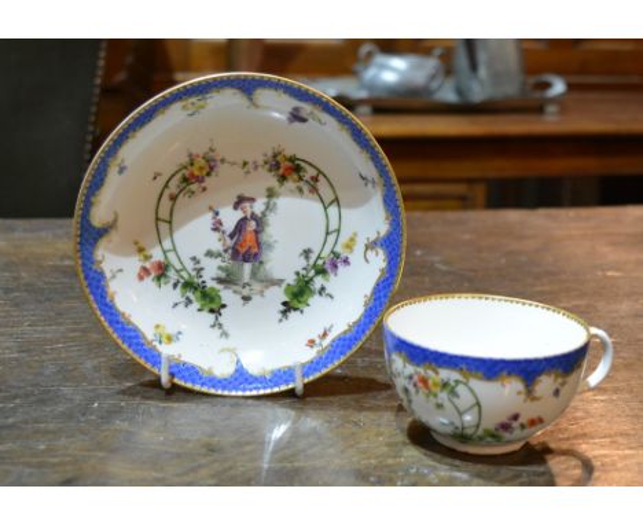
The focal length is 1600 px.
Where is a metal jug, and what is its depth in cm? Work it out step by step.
Position in the image: (498, 72)
Endpoints: (454, 61), (565, 90)
Size in pixels = sqrt((565 - 454)**2 + (90 - 61)**2) = 115 px
Physical size ~ 11.0 cm
Depth = focal length * physical size / size in pixels = 1600 * 11.0 / 115 = 153.0 cm
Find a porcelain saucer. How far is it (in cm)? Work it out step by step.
Position in the image: (239, 232)
Endpoints: (77, 238), (404, 230)
Size in pixels = sqrt((404 - 77)**2 + (238 - 230)**2) = 327 px
Physical size ~ 14.8 cm
Depth = focal length * physical size / size in pixels = 1600 * 14.8 / 327 = 72.4 cm
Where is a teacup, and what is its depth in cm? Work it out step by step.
Position in the image: (488, 366)
Endpoints: (386, 360), (606, 371)
Size in pixels = sqrt((606 - 386)**2 + (371 - 360)**2) = 220 px
Physical size ~ 8.7 cm
Depth = focal length * physical size / size in pixels = 1600 * 8.7 / 220 = 63.3 cm
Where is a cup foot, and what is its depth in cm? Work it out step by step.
Position in the image: (478, 447)
Endpoints: (433, 437), (518, 448)
Size in pixels = sqrt((518 - 433)**2 + (448 - 437)**2) = 86 px
Physical size ~ 3.4 cm
Depth = focal length * physical size / size in pixels = 1600 * 3.4 / 86 = 63.3 cm
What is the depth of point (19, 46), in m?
1.32
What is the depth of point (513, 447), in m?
0.64
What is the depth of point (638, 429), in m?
0.66
